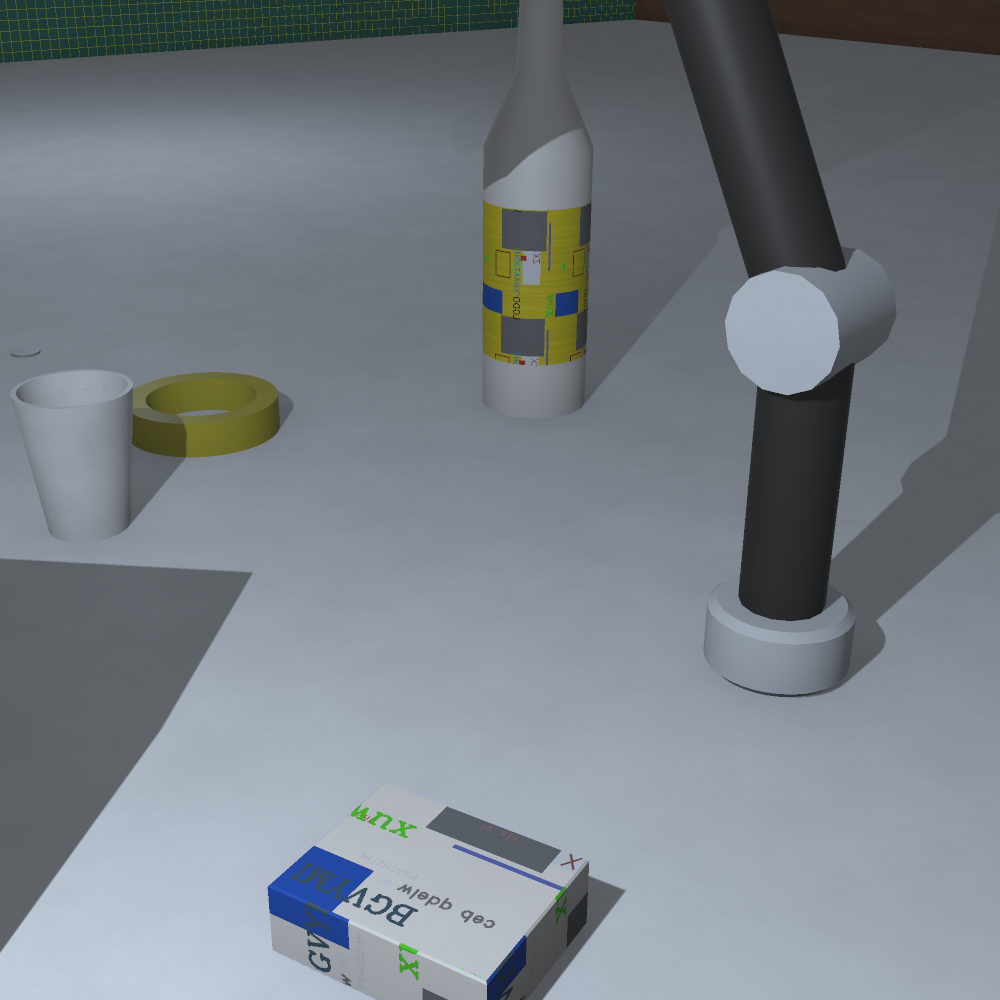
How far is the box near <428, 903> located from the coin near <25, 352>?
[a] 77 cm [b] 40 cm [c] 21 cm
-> a
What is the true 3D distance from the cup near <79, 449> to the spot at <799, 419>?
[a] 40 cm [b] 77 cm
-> a
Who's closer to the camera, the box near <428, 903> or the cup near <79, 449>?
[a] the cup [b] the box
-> b
